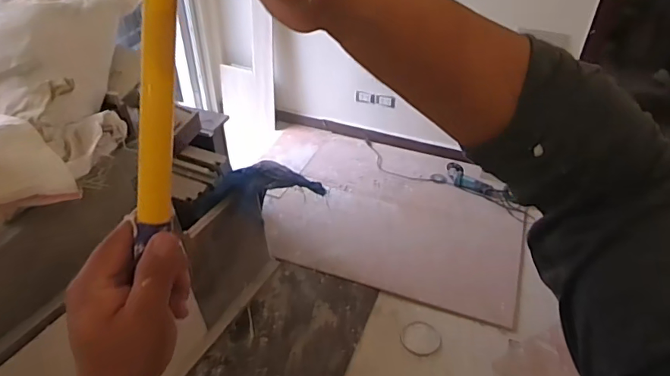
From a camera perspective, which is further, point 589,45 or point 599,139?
point 589,45

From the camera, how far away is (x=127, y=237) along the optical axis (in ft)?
1.13

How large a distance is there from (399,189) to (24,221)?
1587mm

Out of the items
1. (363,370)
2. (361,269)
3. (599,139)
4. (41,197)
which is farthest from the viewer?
(361,269)

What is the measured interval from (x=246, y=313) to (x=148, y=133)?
1.59m

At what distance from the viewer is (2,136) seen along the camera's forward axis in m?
1.04

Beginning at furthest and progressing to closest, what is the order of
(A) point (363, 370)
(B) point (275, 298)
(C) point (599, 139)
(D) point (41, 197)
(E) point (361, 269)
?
(E) point (361, 269) → (B) point (275, 298) → (A) point (363, 370) → (D) point (41, 197) → (C) point (599, 139)

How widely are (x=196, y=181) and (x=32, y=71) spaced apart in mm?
618

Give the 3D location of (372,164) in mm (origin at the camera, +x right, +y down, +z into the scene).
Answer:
(206, -124, 2510)

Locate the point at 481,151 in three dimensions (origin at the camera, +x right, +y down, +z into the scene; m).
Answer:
(0.106, -0.027, 0.334)

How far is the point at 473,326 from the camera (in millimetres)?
1699

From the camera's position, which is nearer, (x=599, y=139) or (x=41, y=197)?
(x=599, y=139)

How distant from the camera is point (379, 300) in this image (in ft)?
6.06

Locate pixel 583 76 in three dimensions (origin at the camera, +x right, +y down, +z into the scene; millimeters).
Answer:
(152, -68, 280)

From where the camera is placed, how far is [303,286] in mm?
1915

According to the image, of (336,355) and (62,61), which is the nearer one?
(62,61)

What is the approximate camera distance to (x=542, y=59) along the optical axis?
0.28 meters

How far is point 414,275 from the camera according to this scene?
2.11 meters

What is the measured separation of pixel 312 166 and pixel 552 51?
88.98 inches

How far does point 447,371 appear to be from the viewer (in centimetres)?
165.5

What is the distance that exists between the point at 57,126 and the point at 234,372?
0.98 metres

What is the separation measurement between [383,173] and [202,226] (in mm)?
1159

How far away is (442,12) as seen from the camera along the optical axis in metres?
0.27
